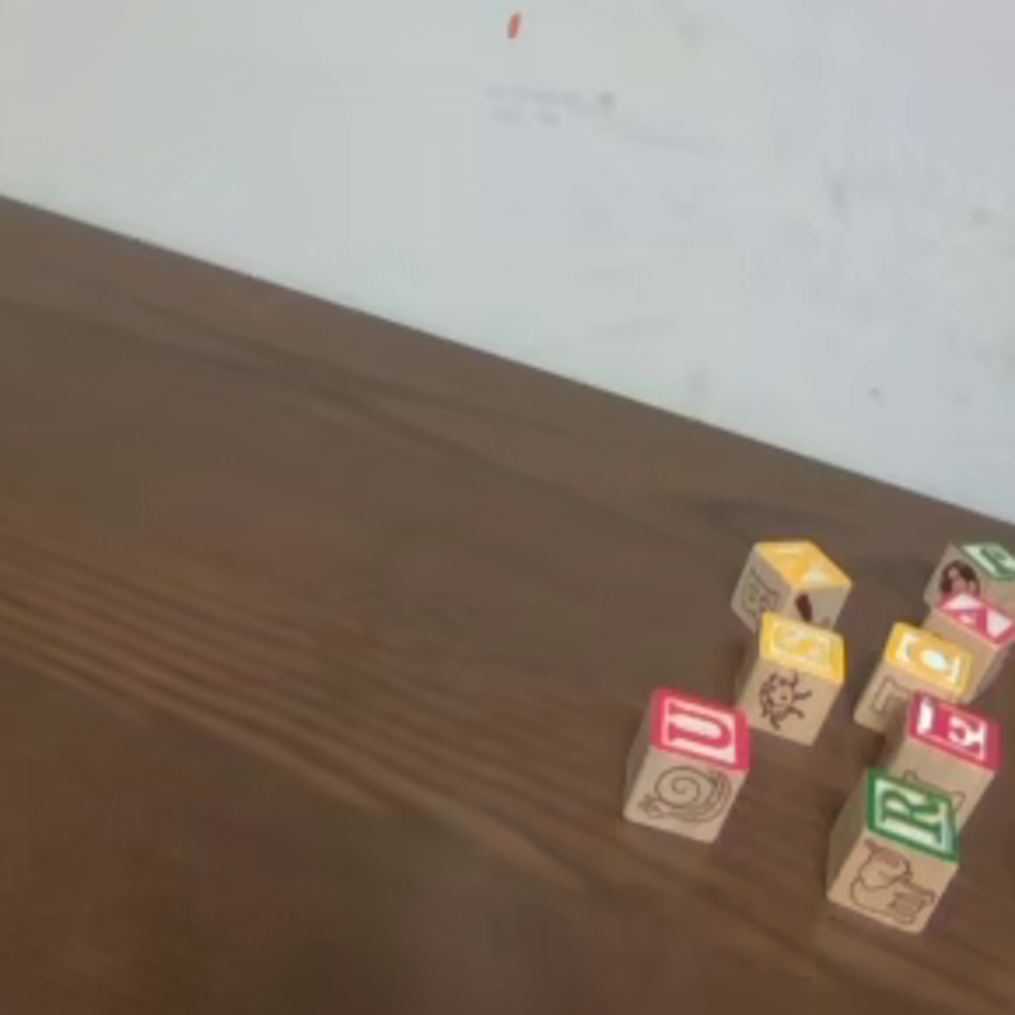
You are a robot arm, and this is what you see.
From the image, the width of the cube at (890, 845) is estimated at 1.3 inches.
